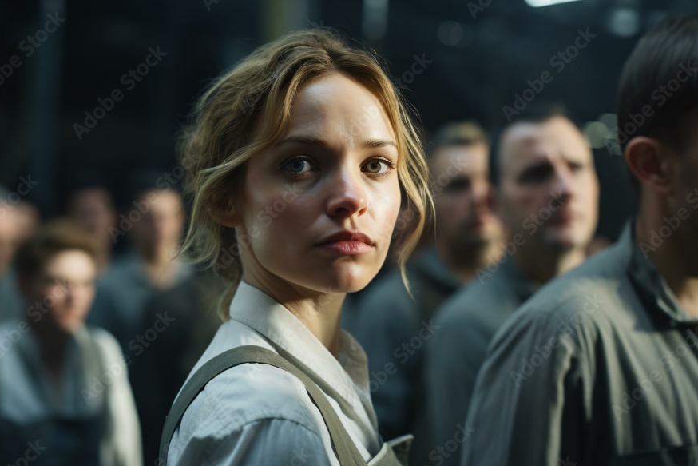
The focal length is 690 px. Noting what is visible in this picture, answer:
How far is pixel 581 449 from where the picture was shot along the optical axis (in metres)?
1.26

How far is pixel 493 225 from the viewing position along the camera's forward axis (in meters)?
2.78

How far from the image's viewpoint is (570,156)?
2.16 metres

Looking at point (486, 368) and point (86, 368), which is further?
point (86, 368)

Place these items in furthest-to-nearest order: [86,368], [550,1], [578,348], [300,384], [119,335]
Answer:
1. [550,1]
2. [119,335]
3. [86,368]
4. [578,348]
5. [300,384]

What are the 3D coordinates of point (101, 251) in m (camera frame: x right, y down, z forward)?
(-1.22, 0.09, 3.35)

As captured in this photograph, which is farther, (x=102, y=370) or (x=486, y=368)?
(x=102, y=370)

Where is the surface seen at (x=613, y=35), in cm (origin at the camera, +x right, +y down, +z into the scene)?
(146, -109, 381)

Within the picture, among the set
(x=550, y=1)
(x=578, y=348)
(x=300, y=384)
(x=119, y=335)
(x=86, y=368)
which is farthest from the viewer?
(x=550, y=1)

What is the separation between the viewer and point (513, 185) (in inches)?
87.6

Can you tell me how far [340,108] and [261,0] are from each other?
4.34 m

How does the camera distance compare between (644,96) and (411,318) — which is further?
(411,318)

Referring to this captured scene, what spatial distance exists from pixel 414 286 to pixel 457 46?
3.18 m

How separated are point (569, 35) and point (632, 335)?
3376mm

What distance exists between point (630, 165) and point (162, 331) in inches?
85.0

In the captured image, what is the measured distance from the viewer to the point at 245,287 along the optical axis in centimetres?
108

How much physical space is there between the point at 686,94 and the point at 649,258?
32cm

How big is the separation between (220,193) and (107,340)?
1.88 m

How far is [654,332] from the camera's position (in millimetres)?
1321

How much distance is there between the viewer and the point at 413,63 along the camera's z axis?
551 centimetres

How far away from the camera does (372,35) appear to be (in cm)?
540

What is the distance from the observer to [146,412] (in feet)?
9.88

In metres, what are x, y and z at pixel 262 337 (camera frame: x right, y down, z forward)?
(-0.13, 0.16, 1.02)
